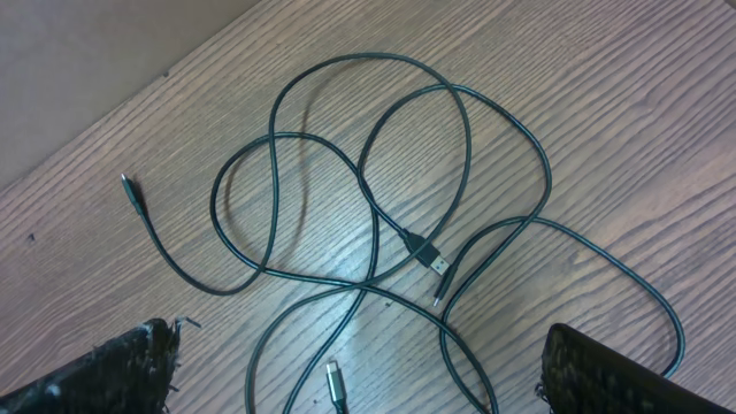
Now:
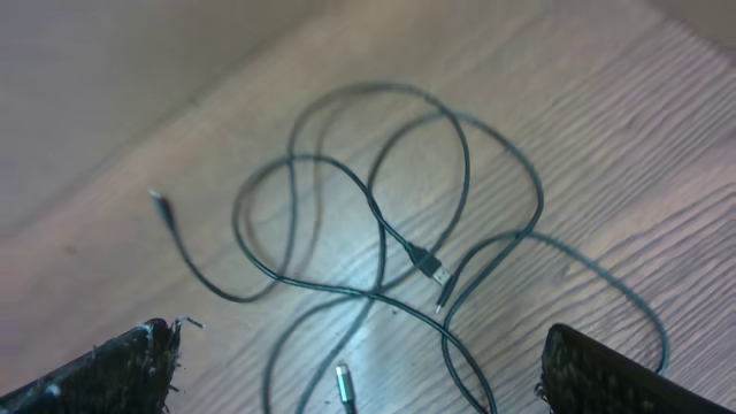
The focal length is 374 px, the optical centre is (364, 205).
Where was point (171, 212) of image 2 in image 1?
[143, 195]
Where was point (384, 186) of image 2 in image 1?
[377, 167]
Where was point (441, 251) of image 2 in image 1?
[439, 238]
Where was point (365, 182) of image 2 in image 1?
[355, 162]
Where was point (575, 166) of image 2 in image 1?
[586, 144]
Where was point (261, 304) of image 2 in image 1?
[243, 296]
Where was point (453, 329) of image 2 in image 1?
[452, 322]
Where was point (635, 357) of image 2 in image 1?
[645, 351]
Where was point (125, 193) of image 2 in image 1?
[90, 175]
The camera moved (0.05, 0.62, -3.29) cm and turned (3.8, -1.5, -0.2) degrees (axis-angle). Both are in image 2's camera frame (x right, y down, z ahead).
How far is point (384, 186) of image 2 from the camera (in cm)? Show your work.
In image 1: (377, 167)
Lens distortion: small
Corrected for the turn = (377, 167) rotated by (-3.8, 1.5, 0.2) degrees = (387, 192)
Parallax in y = 192 - 186 = 6 px, too small to triangulate
Depth by eye ≈ 36.4 cm
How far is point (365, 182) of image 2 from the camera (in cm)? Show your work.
In image 1: (355, 162)
Lens distortion: small
Corrected for the turn = (355, 162) rotated by (-3.8, 1.5, 0.2) degrees = (365, 187)
Parallax in y = 187 - 182 = 5 px, too small to triangulate
Depth by eye ≈ 36.8 cm
